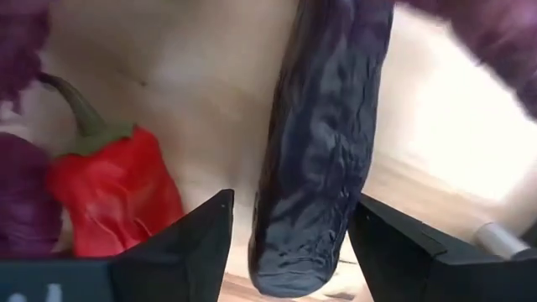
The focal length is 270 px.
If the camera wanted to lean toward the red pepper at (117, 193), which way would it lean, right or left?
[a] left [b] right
a
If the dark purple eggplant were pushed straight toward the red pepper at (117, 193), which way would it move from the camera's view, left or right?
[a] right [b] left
b
